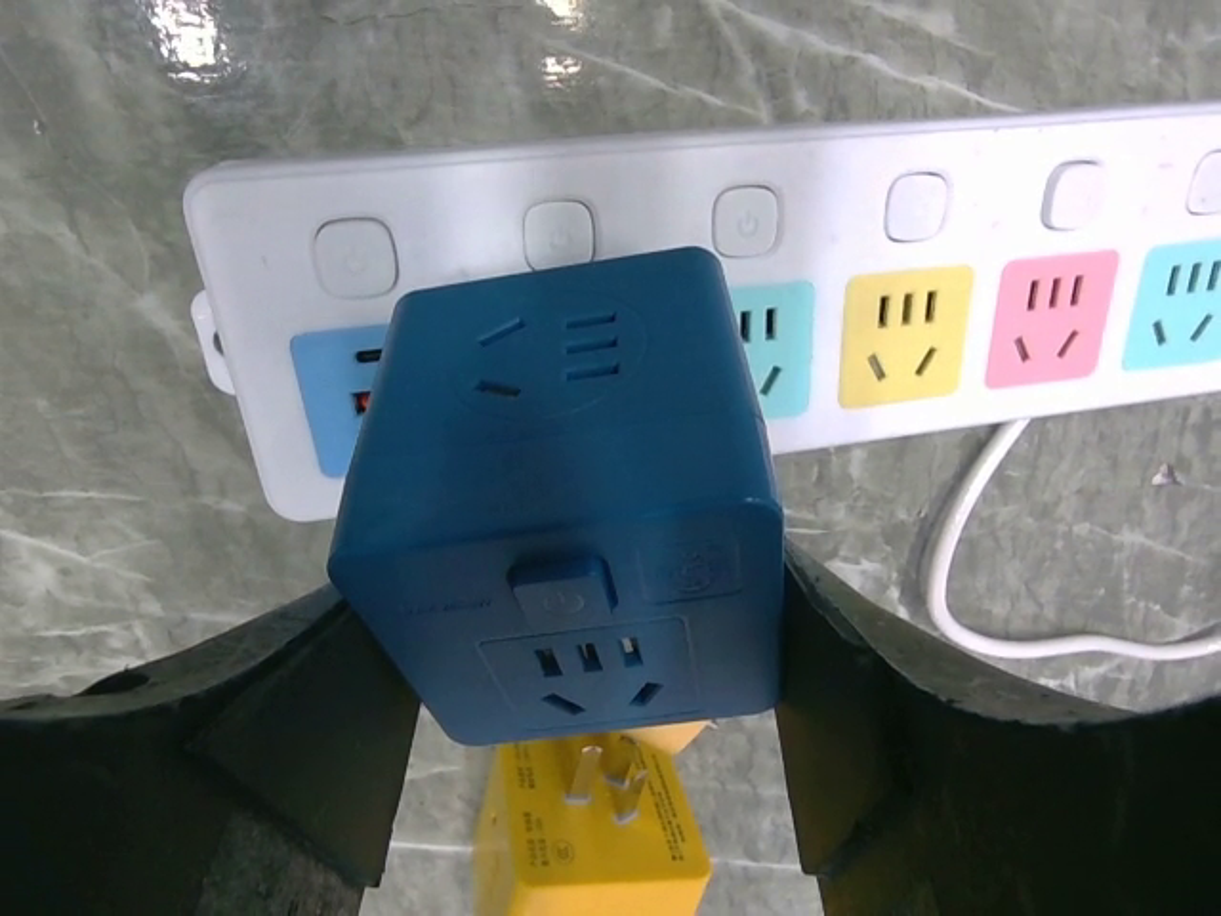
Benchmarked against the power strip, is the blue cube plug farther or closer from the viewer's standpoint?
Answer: Closer.
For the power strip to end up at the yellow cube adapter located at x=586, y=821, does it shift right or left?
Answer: Left.
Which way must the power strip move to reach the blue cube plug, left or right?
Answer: Left.
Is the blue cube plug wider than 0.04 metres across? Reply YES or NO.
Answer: YES.
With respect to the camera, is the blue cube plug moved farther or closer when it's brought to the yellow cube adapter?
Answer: Farther.
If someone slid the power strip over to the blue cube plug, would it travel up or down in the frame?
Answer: Down.
